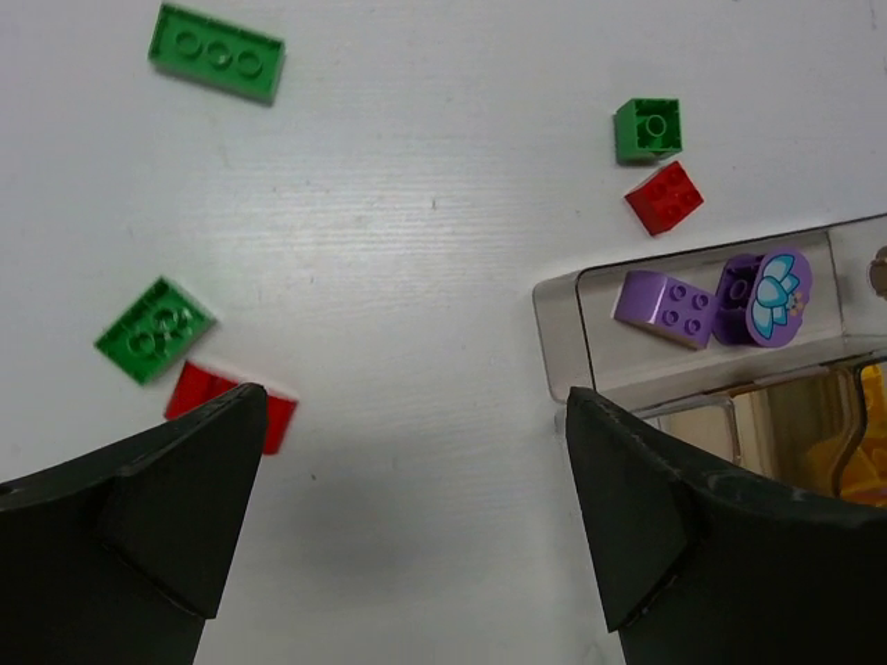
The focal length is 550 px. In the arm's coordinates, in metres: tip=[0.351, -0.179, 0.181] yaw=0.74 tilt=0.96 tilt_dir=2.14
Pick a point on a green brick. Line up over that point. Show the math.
Green brick: pixel (155, 329)
Spot straight below the gripper: (358, 381)
Gap right in the image ≈ -0.104 m
Gap up in the image ≈ 0.027 m
Image right, in the arm's axes = (cos(yaw), sin(yaw)) = (cos(0.74), sin(0.74)) = (0.738, 0.674)
Image up, in the arm's axes = (-sin(yaw), cos(yaw)) = (-0.674, 0.738)
Move = gap right × image right + gap up × image up = -0.104 × (0.738, 0.674) + 0.027 × (-0.674, 0.738) = (-0.095, -0.050) m
Target = tip + move = (0.351, -0.179) + (-0.095, -0.050) = (0.256, -0.229) m
Distance to move = √((-0.095)² + (-0.050)²) = 0.107 m
Lined up before moving (within 0.02 m)? 0.107 ≥ 0.02, so no
